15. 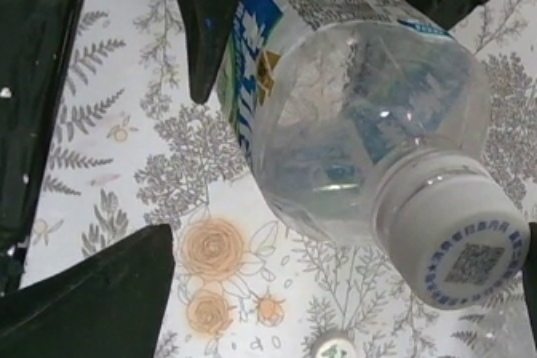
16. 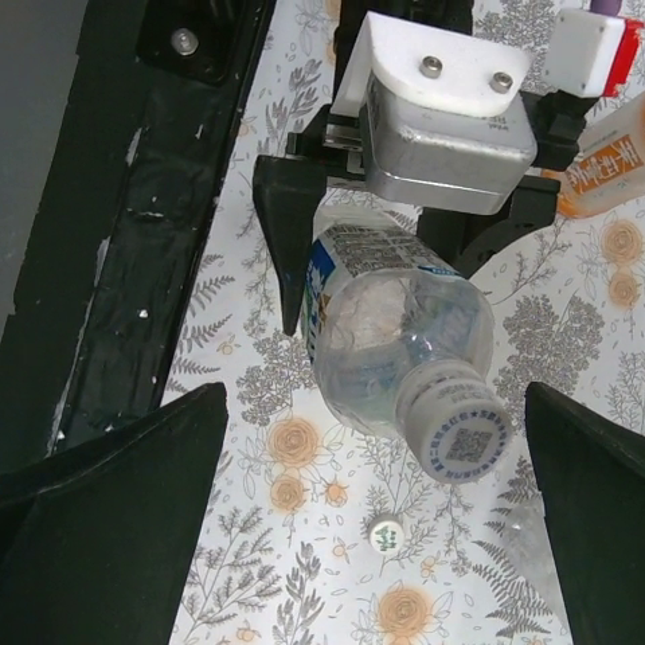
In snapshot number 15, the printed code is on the right.
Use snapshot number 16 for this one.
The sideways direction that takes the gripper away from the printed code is left.
